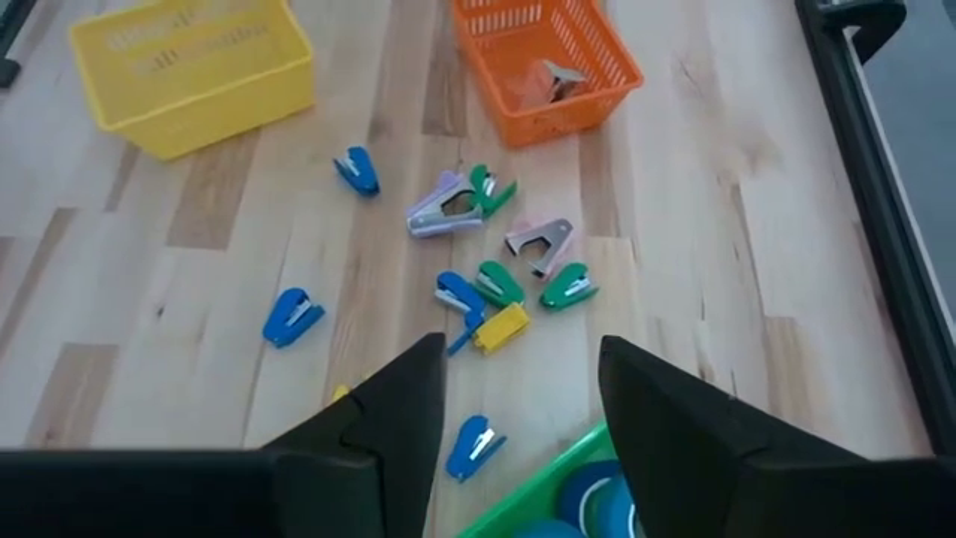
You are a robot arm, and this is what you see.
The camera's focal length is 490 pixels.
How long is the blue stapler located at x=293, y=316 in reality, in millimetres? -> It's 37 millimetres long.
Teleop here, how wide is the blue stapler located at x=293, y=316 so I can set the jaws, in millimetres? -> It's about 26 millimetres across.
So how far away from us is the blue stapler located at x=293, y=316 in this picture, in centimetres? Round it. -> 32 centimetres from the camera.
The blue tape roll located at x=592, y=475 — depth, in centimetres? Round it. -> The depth is 28 centimetres.
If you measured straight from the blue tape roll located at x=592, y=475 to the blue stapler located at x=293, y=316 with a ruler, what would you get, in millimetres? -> Close to 212 millimetres.
